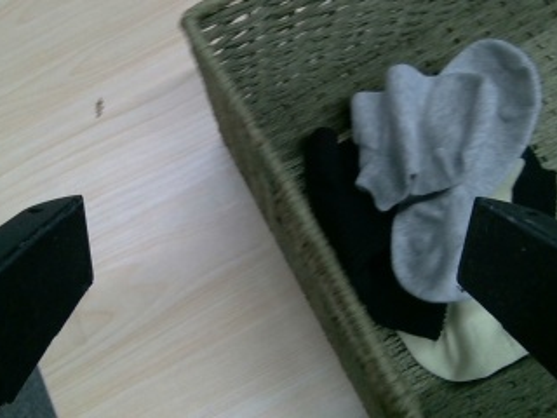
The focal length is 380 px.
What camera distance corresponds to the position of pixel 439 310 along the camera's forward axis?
0.217m

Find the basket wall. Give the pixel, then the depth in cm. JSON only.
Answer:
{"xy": [263, 164], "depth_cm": 15.6}

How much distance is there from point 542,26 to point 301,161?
20.5 cm

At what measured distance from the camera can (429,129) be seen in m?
0.226

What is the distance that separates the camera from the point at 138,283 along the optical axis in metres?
0.253

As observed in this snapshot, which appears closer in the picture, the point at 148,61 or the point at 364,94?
the point at 364,94

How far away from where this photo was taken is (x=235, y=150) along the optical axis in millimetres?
224

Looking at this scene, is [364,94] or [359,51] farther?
[359,51]

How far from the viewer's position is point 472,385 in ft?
0.755

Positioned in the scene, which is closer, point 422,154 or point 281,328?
point 422,154

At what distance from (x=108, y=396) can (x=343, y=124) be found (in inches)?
9.60

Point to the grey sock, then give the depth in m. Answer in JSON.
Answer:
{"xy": [444, 131], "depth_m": 0.221}

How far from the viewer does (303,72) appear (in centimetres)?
25.5

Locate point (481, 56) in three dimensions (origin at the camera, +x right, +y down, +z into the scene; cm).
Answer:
(12.0, -9.1, 23.3)

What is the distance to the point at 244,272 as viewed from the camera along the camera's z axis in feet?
0.841

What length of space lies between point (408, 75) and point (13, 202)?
283 mm

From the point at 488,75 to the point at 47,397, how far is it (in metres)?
1.004

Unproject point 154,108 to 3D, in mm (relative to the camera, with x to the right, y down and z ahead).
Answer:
(-95, -76, 280)

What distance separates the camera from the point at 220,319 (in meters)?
0.250
